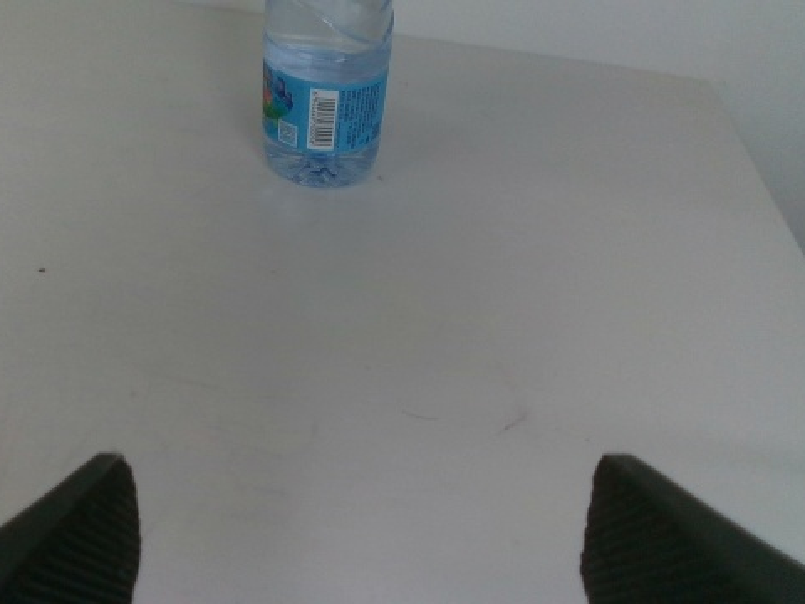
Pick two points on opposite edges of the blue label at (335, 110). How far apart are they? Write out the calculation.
Physical size ≈ 6.1 cm
Edge pixels: (264, 105), (383, 114)
Size in pixels = √((383 - 264)² + (114 - 105)²) = 119 px
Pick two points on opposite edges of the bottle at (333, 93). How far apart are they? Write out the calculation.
Physical size ≈ 6.1 cm
Edge pixels: (264, 93), (384, 93)
Size in pixels = 384 - 264 = 120 px
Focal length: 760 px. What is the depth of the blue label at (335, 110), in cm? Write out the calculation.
Distance from the camera = focal length · physical size / size in pixels = 760 · 6.1 / 119 = 39.0 cm
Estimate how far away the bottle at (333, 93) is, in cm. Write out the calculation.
Distance from the camera = focal length · physical size / size in pixels = 760 · 6.1 / 120 = 38.6 cm
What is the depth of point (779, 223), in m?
0.418
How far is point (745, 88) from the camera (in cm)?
56.3
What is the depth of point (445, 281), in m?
0.355
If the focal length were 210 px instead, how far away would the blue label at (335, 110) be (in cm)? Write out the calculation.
Distance from the camera = focal length · physical size / size in pixels = 210 · 6.1 / 119 = 10.8 cm
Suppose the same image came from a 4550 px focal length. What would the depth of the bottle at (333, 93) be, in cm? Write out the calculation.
Distance from the camera = focal length · physical size / size in pixels = 4550 · 6.1 / 120 = 231.3 cm
